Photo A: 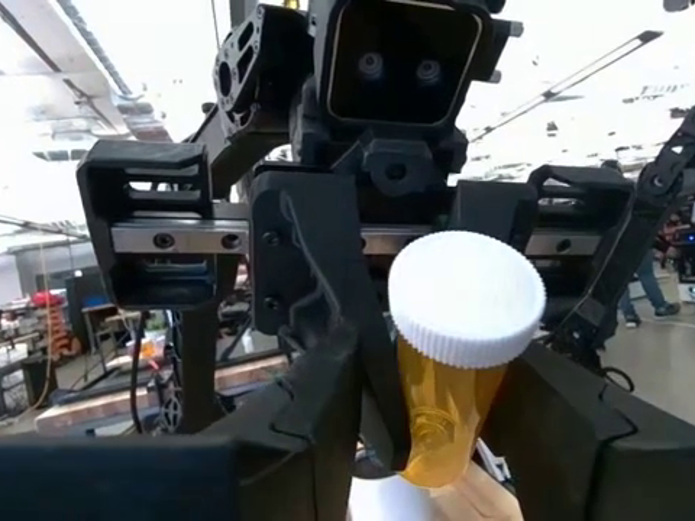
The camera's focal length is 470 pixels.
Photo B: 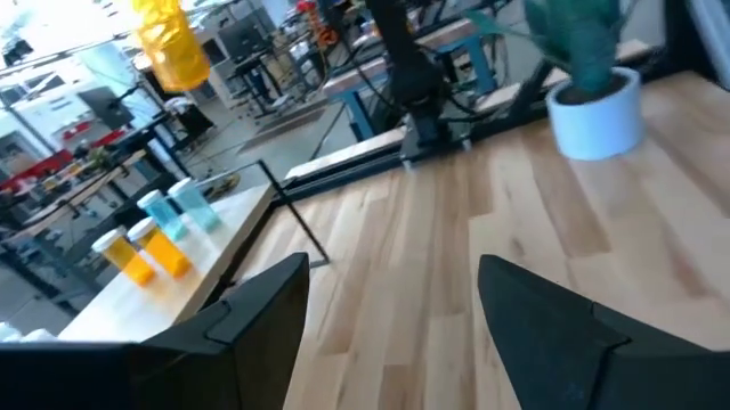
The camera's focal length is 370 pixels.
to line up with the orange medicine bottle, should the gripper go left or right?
Left.

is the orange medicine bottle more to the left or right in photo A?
Right.

